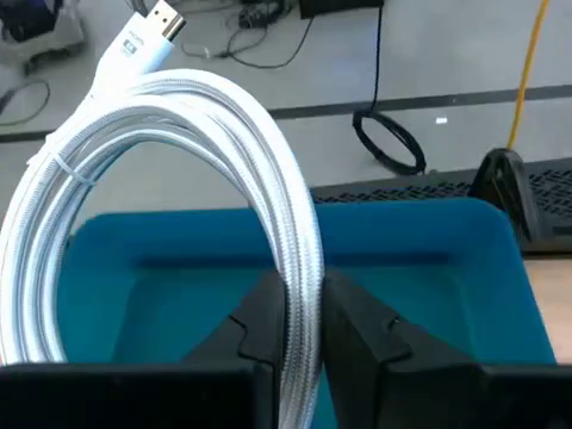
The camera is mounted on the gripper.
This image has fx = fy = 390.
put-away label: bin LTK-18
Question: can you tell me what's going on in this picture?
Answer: a black gripper is holding a coiled white cable above a blue bin, with more cords lying on a light surface behind it.

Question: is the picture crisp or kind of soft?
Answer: a bit soft and grainy

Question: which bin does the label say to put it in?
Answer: bin LTK-18

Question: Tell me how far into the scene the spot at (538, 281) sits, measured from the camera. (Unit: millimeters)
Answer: roughly 262 mm

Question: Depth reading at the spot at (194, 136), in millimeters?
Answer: roughly 123 mm

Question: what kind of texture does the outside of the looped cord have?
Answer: a braided, woven look

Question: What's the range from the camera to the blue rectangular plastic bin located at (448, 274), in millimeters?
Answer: roughly 267 mm

